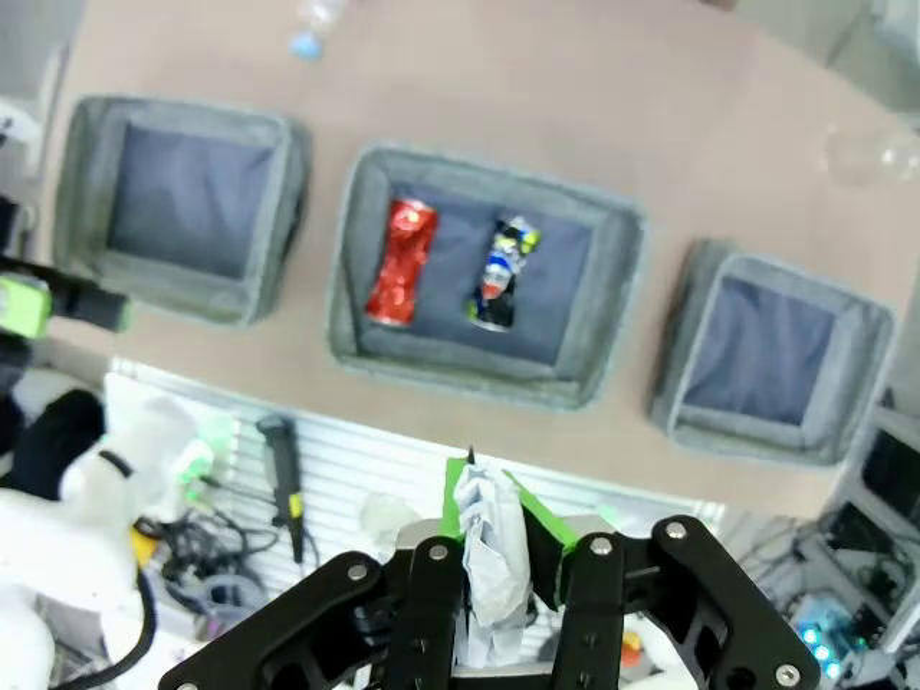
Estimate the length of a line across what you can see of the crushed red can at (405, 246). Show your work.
Actual size ≈ 12.4 cm
Edges: (386, 322), (418, 200)
Size in pixels = √((418 - 386)² + (322 - 200)²) = 126 px
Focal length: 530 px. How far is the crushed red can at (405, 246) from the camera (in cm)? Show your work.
Distance from the camera = focal length · actual size / size in pixels = 530 · 12.4 / 126 = 52.2 cm
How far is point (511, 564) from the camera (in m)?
0.110
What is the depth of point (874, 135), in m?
0.491
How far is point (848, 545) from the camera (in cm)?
139.1
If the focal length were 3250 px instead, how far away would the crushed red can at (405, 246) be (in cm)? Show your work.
Distance from the camera = focal length · actual size / size in pixels = 3250 · 12.4 / 126 = 319.8 cm
